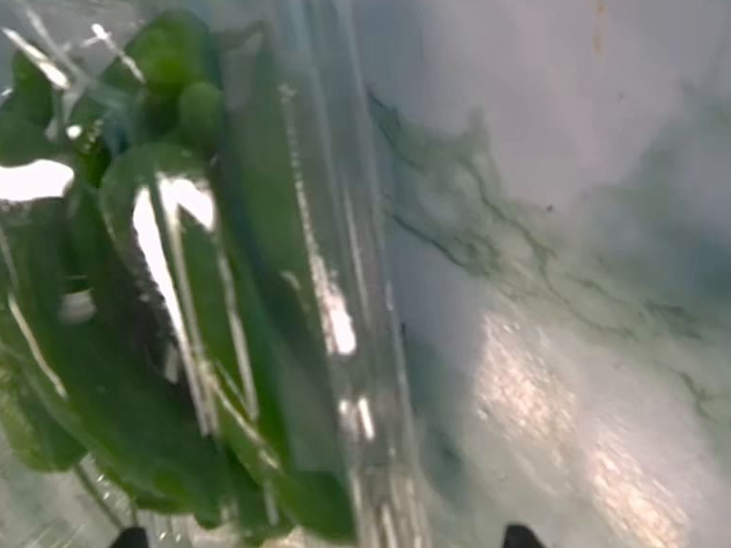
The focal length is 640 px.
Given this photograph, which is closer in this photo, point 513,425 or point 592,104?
point 592,104

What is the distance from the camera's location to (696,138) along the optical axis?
0.108m

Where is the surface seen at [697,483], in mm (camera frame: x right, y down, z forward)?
(59, 34, 127)

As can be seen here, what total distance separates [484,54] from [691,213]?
43 millimetres

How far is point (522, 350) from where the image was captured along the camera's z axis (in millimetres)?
134

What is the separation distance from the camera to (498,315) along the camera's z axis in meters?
0.134

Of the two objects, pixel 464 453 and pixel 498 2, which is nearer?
pixel 498 2

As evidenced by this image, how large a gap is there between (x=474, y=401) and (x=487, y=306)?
21mm

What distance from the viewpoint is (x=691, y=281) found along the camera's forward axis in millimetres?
116

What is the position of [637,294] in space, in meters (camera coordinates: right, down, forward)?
(0.047, 0.003, 0.120)

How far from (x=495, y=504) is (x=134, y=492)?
7.7cm

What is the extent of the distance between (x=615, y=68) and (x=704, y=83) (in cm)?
1.3

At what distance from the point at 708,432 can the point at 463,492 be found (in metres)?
0.051

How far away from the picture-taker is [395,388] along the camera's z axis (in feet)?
0.492

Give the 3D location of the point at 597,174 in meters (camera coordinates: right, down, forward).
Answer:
(0.040, -0.017, 0.116)

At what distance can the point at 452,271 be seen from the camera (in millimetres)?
135

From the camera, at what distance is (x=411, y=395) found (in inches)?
5.88

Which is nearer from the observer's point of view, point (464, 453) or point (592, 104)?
point (592, 104)

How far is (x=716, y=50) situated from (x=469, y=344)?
0.219 ft

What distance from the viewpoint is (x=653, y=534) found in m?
0.134

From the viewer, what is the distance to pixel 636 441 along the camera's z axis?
129mm
